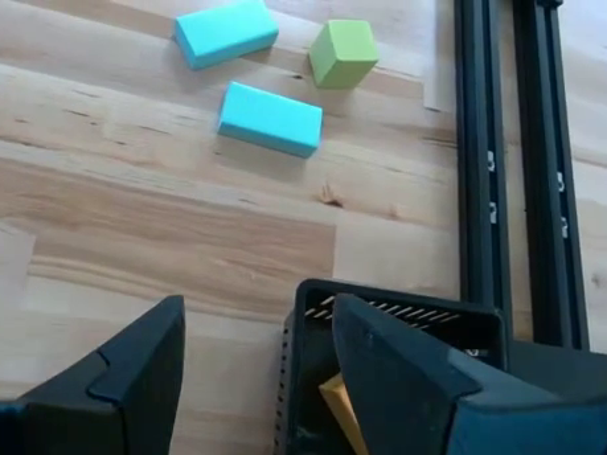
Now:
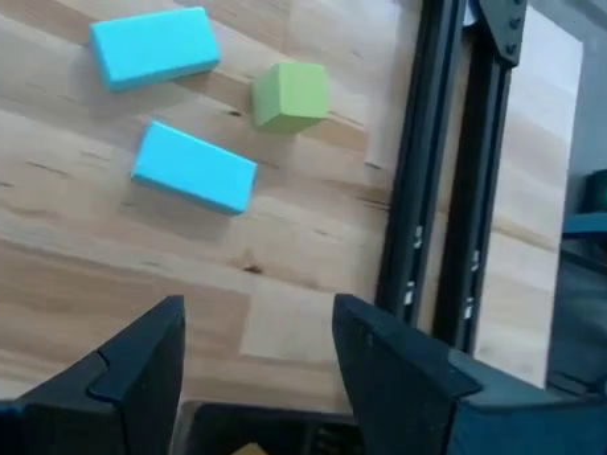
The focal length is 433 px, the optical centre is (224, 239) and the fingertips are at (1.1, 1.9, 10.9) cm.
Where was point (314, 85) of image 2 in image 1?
[362, 36]
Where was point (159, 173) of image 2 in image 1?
[240, 120]
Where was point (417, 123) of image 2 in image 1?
[467, 63]
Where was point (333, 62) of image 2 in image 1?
[377, 26]
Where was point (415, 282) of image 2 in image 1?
[497, 203]
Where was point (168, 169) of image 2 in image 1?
[247, 117]
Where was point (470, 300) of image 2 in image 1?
[563, 220]
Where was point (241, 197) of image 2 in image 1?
[312, 135]
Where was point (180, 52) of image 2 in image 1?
[246, 28]
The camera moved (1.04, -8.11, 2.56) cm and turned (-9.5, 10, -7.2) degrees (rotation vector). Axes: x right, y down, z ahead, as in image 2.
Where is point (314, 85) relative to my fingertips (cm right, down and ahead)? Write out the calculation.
Same point in image 1: (362, 36)
Lens distortion: small
With the camera's turn undone = (362, 36) rotated by (9.5, -10, 7.2) degrees = (321, -32)
Parallax in y = -32 - 85 = -117 px
Pixels from centre = -32 - 239 = -271 px
Depth = (focal length * move down - pixels from centre * move ahead) / parallax = (433 * (-8.11) - (-271) * 2.56) / (-117) = (-3511.63 - (-693.76)) / (-117) = -2817.87 / (-117) = 24.1 cm
Right of the camera = (x - centre x) * depth / focal length = (314 - 224) * 24.1 / 433 = 5.0 cm
Down from the camera = (y - centre y) * depth / focal length = (85 - 239) * 24.1 / 433 = -8.6 cm
From the fingertips = (right, down, depth) - fingertips = (5.0, -8.6, 24.1) - (1.1, 1.9, 10.9) = (3.9, -10.5, 13.2) cm
Between the fingers? no
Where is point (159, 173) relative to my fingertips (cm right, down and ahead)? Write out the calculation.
Same point in image 1: (240, 120)
Lens distortion: small
With the camera's turn undone = (240, 120) rotated by (9.5, -10, 7.2) degrees = (183, 36)
Parallax in y = 36 - 173 = -137 px
Pixels from centre = 36 - 239 = -203 px
Depth = (focal length * move down - pixels from centre * move ahead) / parallax = (433 * (-8.11) - (-203) * 2.56) / (-137) = (-3511.63 - (-519.68)) / (-137) = -2991.95 / (-137) = 21.8 cm
Right of the camera = (x - centre x) * depth / focal length = (159 - 224) * 21.8 / 433 = -3.3 cm
Down from the camera = (y - centre y) * depth / focal length = (173 - 239) * 21.8 / 433 = -3.3 cm
From the fingertips = (right, down, depth) - fingertips = (-3.3, -3.3, 21.8) - (1.1, 1.9, 10.9) = (-4.4, -5.2, 10.9) cm
Between the fingers? no
